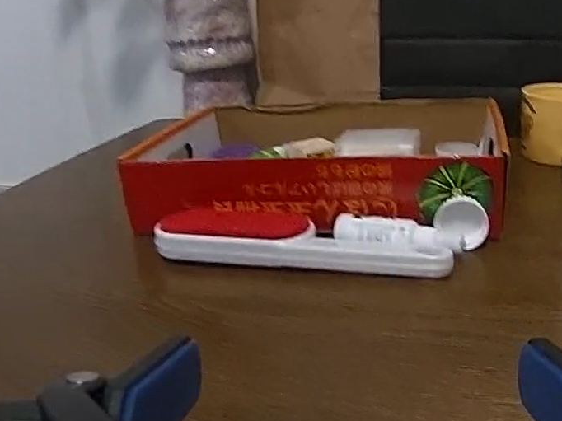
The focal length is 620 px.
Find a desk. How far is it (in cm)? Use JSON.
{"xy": [442, 349], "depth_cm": 34.4}
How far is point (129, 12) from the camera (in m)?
1.01
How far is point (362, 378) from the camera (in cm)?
32.1
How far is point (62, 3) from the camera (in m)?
1.04
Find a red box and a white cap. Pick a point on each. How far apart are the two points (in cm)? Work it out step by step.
Red box: pixel (311, 175), depth ~ 47.7 cm
White cap: pixel (460, 224), depth ~ 46.0 cm
Gap in the image plane ~ 12.0 cm
Depth gap = 47.7 - 46.0 = 1.7 cm
Straight-line distance = sqrt(gap in the image plane**2 + depth gap**2) = sqrt(12.0**2 + 1.7**2) = 12.1 cm
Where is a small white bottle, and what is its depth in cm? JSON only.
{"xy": [384, 231], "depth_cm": 45.0}
